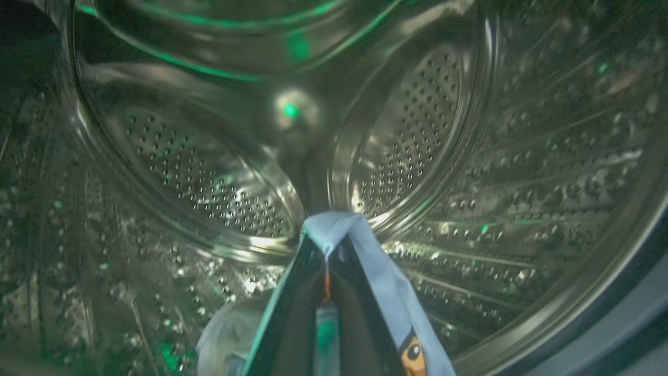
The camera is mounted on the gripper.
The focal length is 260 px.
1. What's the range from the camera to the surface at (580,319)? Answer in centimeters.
Its depth is about 14 cm.
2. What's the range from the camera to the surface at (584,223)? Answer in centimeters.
Its depth is about 22 cm.
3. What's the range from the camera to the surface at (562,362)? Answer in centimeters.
Its depth is about 14 cm.
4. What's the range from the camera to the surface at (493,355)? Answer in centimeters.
Its depth is about 17 cm.
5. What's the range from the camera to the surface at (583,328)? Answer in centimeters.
Its depth is about 14 cm.
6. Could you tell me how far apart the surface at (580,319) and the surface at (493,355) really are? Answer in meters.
Roughly 0.06 m in a straight line.
